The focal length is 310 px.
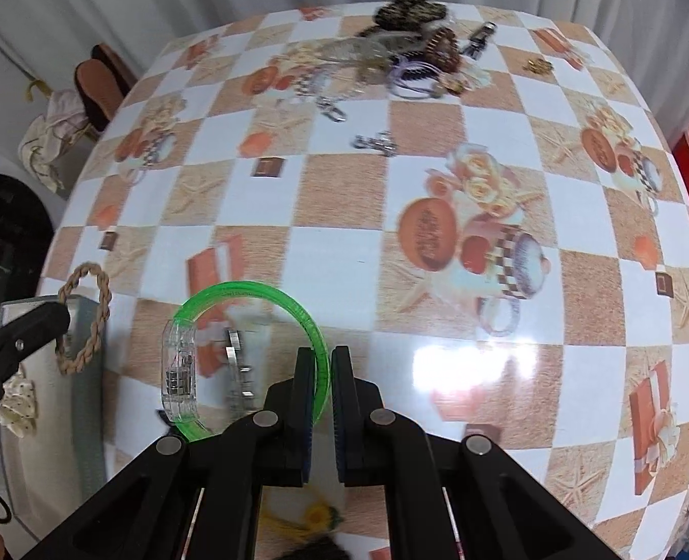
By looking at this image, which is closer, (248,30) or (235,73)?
(235,73)

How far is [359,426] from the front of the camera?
0.076 meters

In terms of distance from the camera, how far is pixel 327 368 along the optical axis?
0.415 feet

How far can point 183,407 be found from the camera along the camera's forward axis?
125 mm

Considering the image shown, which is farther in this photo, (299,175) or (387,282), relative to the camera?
(299,175)

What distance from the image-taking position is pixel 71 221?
267 millimetres

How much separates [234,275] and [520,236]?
20.2 cm

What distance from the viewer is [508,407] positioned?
160 millimetres

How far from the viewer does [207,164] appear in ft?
0.827

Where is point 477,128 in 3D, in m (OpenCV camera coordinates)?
(0.113, -0.125, 0.223)

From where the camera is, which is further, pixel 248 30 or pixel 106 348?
pixel 248 30

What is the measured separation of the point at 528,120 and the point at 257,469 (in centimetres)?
30.8

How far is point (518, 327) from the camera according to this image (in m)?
0.174

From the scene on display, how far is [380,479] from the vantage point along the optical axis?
0.065m

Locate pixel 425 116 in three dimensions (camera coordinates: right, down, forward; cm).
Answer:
(7.1, -13.7, 23.4)

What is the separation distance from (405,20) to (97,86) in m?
0.732

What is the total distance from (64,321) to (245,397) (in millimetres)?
123
